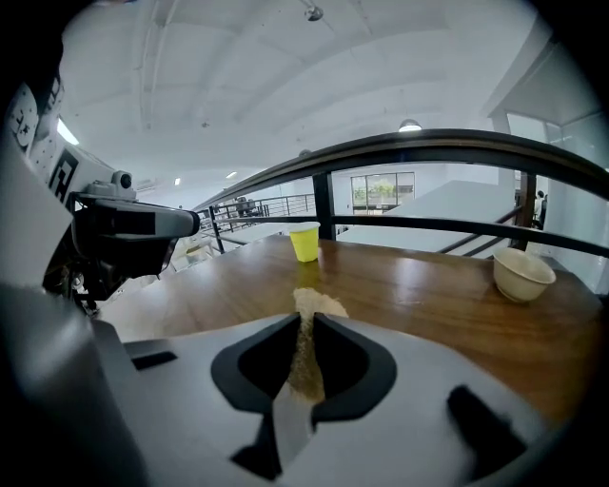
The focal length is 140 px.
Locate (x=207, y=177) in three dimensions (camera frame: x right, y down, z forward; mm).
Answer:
(-3350, -2188, 3939)

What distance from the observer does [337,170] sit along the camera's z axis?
1.410 ft

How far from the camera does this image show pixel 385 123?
327.1cm

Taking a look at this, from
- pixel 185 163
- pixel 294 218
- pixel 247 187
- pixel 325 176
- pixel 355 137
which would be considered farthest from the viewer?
pixel 355 137

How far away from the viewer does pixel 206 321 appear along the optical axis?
165 mm

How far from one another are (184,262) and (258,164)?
14.680 ft

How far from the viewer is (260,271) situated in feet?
0.993

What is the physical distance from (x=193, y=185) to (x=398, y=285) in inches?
218.64

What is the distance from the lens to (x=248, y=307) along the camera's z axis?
0.195 metres

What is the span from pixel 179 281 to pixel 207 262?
0.349 ft

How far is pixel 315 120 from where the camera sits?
360.0 centimetres

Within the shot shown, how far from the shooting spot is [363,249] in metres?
0.340

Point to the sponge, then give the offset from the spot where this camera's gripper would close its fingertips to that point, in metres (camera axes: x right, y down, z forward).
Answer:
[318, 303], offset (0.015, 0.001, 0.014)

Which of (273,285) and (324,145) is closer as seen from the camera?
(273,285)

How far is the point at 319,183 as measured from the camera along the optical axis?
48.3 centimetres

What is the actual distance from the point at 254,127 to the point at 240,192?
4715 mm

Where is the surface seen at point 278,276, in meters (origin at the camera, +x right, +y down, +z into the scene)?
(-0.060, 0.065, 0.274)

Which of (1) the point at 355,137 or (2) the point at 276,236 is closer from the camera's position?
(2) the point at 276,236
